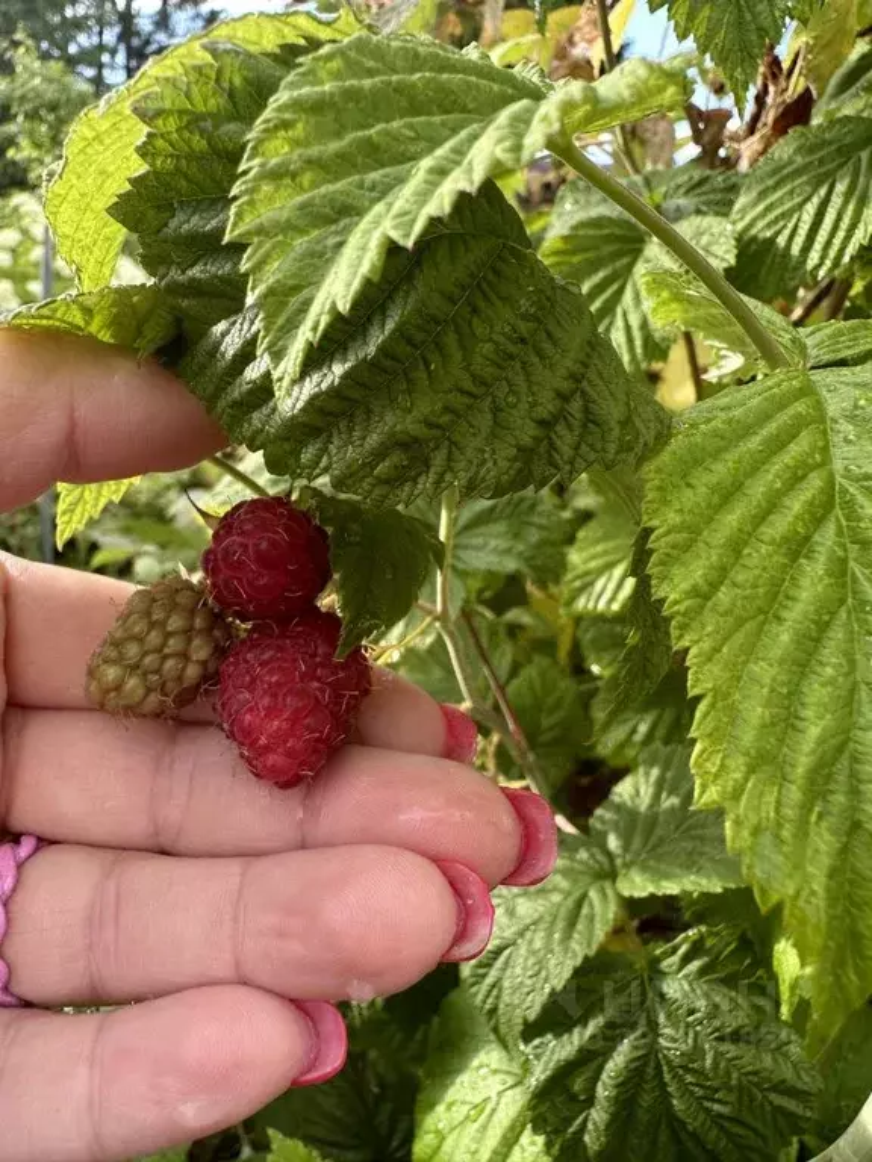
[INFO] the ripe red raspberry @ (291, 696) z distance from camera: 0.203 m
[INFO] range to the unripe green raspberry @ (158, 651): 0.213 m
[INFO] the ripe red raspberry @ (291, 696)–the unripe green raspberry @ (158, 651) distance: 0.021 m
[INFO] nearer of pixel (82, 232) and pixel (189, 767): pixel (82, 232)
